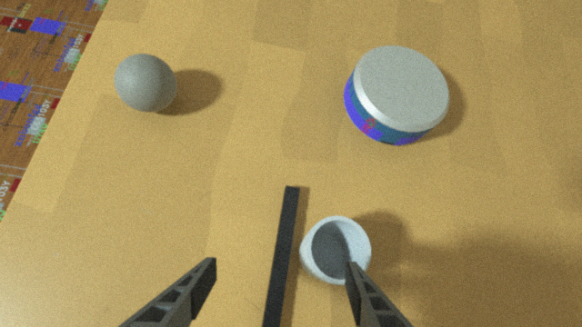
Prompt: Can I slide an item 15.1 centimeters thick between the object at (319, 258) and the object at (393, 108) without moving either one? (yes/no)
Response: No.

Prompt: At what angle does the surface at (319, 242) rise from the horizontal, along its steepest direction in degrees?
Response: 0

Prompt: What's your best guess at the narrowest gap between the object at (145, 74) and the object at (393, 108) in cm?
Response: 14.0

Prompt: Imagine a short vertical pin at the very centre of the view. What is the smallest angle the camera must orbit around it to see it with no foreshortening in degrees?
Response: 67

